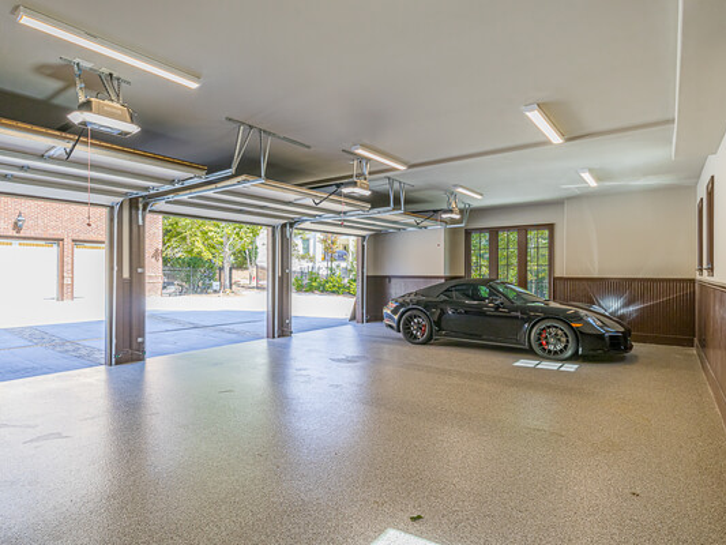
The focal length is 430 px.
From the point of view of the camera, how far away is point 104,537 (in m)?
2.02

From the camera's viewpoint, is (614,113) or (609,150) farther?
(609,150)

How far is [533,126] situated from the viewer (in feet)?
15.8

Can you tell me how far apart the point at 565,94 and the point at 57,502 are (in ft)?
16.1

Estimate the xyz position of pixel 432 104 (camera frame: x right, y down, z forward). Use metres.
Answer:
(0.68, -1.65, 4.20)

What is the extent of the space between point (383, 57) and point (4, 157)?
11.6ft

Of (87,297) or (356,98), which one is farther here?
(87,297)

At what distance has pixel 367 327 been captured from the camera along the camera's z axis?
10.1 m

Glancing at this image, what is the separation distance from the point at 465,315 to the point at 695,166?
401 cm

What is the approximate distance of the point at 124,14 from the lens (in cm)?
267

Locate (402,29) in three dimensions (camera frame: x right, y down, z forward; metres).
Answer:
(0.27, -1.65, 2.90)

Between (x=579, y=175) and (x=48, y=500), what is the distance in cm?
770

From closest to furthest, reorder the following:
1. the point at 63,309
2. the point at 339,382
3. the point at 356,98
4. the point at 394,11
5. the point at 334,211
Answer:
the point at 394,11, the point at 356,98, the point at 339,382, the point at 334,211, the point at 63,309

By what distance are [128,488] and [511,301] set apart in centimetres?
568

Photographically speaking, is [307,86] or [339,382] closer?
[307,86]

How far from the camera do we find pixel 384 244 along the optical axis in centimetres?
1162

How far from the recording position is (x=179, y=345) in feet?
24.8

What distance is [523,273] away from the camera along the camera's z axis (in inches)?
406

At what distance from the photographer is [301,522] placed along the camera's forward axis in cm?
216

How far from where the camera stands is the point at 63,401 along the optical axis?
4230 mm

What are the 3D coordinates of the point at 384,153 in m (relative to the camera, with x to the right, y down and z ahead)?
(0.30, -1.64, 5.85)

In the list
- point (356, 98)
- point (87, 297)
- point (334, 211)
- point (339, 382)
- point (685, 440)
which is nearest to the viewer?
point (685, 440)

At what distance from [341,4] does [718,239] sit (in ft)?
15.8
